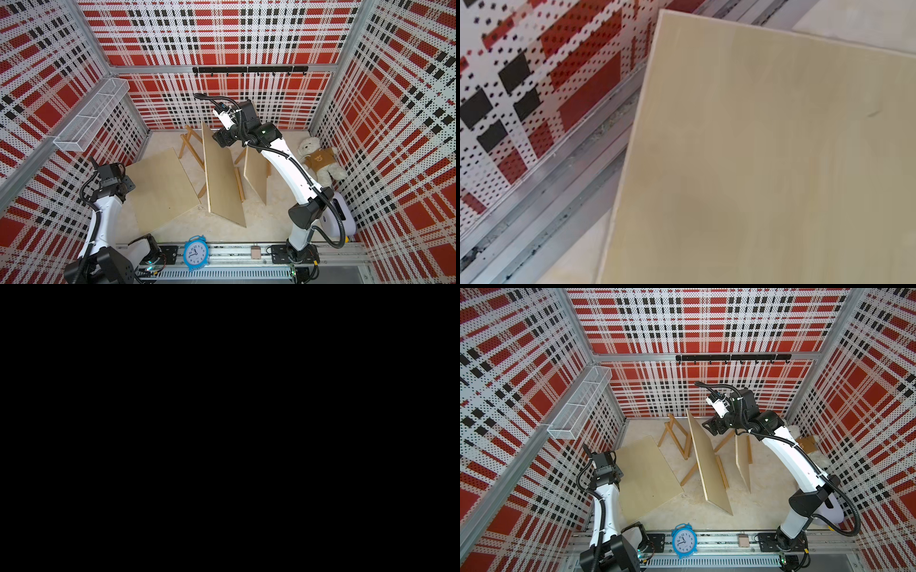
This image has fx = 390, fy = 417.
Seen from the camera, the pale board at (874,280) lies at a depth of 0.266 m.
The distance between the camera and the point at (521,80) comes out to 0.226 m.
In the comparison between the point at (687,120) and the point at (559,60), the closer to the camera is the point at (559,60).
